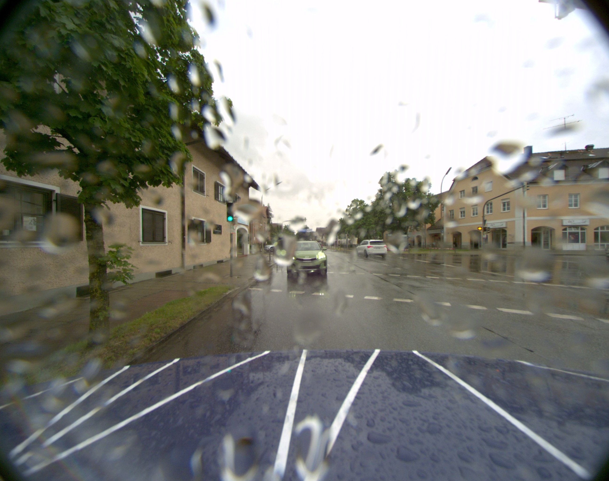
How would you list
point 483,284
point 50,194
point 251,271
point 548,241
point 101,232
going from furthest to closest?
point 548,241 > point 251,271 > point 483,284 > point 101,232 > point 50,194

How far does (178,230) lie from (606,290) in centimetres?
1668

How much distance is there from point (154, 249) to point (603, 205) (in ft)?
139

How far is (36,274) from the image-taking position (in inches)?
186

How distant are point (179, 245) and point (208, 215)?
131 inches

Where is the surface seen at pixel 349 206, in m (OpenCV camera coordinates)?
(13.67, -11.41, 67.17)

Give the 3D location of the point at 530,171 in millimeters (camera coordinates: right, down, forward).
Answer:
(27751, -8768, 26353)

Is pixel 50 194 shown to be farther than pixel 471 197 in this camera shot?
No

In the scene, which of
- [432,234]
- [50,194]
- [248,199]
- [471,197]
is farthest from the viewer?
[432,234]

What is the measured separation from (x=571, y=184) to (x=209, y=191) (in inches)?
1489

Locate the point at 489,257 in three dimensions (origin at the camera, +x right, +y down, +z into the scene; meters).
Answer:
(24.97, 2.01, 29.14)

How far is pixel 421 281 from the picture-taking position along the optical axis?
8.25 m

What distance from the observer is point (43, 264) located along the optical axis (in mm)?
4851

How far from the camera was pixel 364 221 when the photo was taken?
52061mm

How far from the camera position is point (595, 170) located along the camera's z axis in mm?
24093

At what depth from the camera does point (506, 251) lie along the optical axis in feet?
82.3

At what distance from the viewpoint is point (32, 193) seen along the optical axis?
4666 mm

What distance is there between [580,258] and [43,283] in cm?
4208

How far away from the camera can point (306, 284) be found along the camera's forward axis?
820cm

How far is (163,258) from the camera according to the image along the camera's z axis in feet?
28.6

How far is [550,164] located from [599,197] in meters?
5.88

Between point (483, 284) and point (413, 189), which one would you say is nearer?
point (483, 284)
